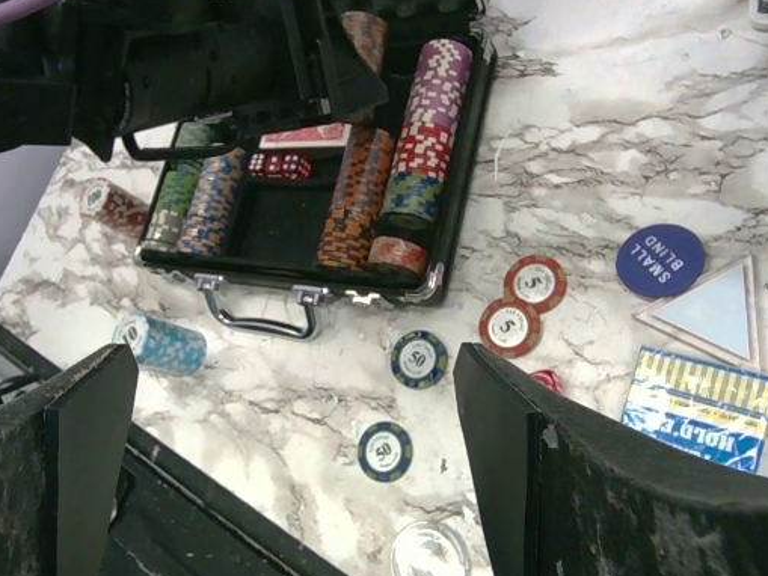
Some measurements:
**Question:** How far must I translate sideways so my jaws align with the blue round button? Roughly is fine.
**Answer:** right 206 mm

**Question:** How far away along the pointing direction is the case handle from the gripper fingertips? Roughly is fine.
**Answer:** approximately 216 mm

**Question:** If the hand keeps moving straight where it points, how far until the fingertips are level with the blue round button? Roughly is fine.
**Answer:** approximately 171 mm

